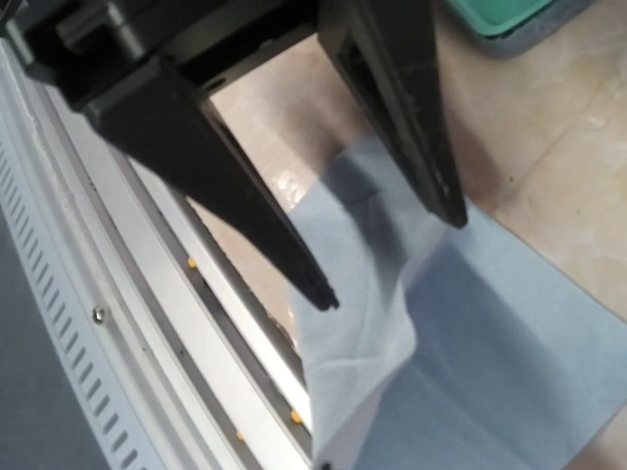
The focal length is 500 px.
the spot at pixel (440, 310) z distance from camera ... 16.2 cm
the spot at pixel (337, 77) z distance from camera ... 19.3 cm
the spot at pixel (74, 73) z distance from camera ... 10.6 cm
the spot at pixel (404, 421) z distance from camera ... 15.9 cm
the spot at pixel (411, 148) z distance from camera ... 12.8 cm
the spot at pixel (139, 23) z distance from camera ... 9.8 cm
